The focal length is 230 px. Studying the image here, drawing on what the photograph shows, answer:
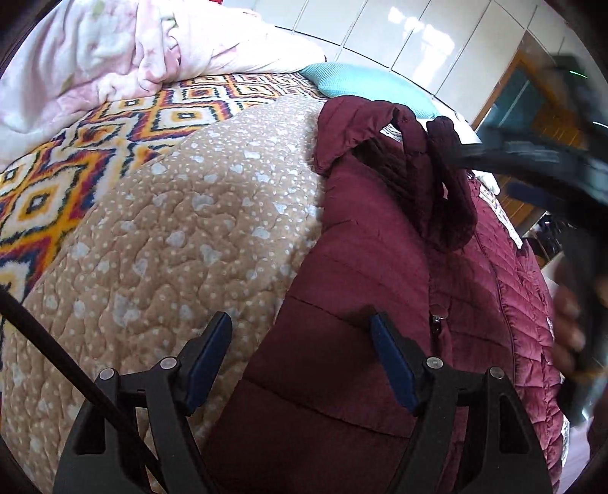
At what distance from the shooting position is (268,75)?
1.944ft

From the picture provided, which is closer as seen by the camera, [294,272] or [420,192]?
[294,272]

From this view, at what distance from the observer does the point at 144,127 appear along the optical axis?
0.211m

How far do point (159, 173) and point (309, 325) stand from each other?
16.9cm

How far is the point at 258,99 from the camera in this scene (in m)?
0.386

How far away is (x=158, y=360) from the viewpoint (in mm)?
93

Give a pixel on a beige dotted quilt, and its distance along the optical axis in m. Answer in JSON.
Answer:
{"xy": [170, 235], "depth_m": 0.136}

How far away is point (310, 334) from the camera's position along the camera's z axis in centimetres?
11.0

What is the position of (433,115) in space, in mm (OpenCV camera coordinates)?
(457, -487, 613)

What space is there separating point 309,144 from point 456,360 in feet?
0.995

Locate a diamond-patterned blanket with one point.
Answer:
(56, 170)

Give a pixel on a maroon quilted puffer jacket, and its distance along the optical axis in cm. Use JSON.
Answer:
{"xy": [380, 266], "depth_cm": 15.5}

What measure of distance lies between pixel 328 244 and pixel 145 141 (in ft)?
0.751

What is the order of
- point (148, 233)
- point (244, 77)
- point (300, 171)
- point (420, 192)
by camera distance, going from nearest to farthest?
point (148, 233) < point (420, 192) < point (300, 171) < point (244, 77)

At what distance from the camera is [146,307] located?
105 mm

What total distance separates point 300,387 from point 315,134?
0.343 metres

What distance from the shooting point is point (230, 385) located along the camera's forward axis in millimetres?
101

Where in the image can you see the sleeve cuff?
[452, 182]

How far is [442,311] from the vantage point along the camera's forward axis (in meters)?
0.161

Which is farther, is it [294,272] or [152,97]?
[152,97]

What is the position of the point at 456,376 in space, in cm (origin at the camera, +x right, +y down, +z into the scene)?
(5.5, 4.3, 6.2)
